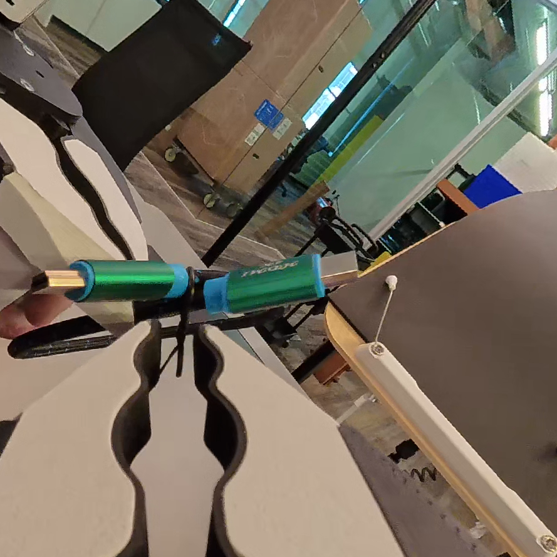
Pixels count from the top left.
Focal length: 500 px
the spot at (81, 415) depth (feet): 0.3
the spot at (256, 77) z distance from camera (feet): 13.2
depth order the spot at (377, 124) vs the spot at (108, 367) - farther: spot at (377, 124)
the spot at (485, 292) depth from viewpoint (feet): 1.8
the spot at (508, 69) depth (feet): 16.6
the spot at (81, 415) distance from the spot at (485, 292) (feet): 1.7
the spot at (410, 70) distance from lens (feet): 18.1
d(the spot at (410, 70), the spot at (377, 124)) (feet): 1.7
